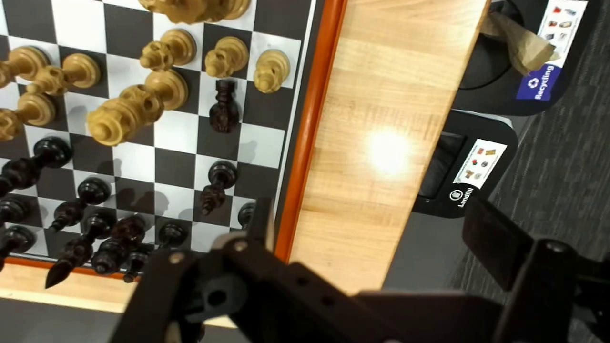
Q1. How far does the camera sit from the chess board at 310,131? Use mm. A rough figure will do. Write unknown for anything that's not in the picture.
A1. Maybe 323 mm.

Q2. Is the surface at 132,98 less than 400 mm out from the lens? Reply YES or NO.
A2. YES

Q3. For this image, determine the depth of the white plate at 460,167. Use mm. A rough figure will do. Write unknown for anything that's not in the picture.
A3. unknown

